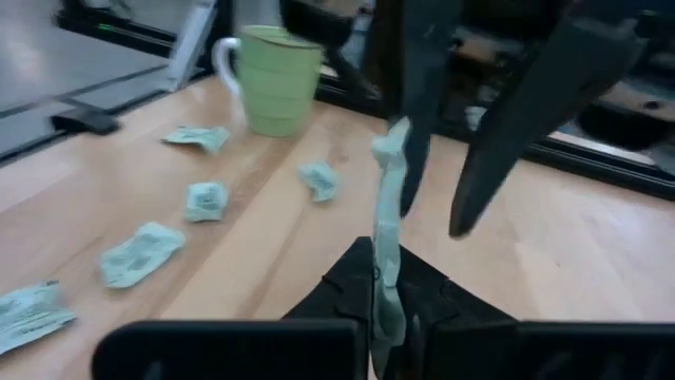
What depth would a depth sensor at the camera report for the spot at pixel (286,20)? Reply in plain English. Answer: Looks like 6.4 inches.
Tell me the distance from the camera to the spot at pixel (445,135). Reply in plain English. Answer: Approximately 19.3 inches.
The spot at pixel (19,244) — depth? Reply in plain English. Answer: 8.1 inches from the camera.
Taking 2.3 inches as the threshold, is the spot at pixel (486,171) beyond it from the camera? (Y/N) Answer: Y
